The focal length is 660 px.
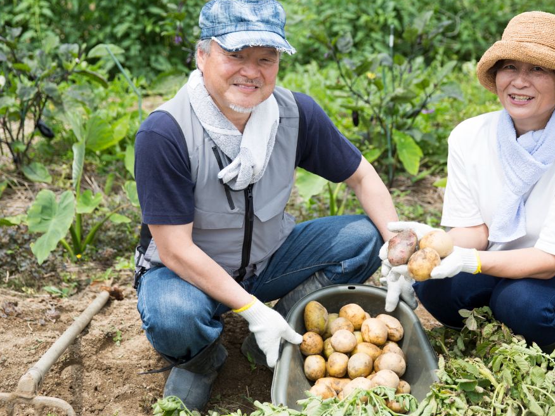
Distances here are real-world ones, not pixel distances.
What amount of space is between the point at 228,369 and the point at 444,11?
397cm

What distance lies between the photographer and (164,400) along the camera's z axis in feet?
6.72

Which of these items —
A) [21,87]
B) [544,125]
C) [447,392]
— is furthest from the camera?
[21,87]

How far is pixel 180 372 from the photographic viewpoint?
222cm

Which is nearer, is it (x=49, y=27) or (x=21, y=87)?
(x=21, y=87)

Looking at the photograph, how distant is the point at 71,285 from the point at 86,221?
19.4 inches

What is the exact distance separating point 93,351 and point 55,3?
355 centimetres

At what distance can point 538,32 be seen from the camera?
1.99 m

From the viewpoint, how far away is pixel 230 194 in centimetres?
214

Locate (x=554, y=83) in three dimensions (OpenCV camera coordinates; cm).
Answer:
(85, -38, 202)

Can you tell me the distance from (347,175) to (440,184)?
1.10 metres

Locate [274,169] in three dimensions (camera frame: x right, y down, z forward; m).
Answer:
(-0.01, -0.13, 2.23)

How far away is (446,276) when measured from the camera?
2028 mm

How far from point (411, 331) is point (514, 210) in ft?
1.69

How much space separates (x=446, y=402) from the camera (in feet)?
5.85

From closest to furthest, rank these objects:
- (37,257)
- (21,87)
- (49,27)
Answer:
(37,257) < (21,87) < (49,27)

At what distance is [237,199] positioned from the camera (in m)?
2.16

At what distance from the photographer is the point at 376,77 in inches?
137

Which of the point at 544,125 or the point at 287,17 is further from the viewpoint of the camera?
the point at 287,17

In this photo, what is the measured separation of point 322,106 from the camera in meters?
4.23

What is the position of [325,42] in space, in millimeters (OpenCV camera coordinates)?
(249, -867, 3461)

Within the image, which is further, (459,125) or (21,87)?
(21,87)

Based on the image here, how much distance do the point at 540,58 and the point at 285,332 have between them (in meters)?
1.13
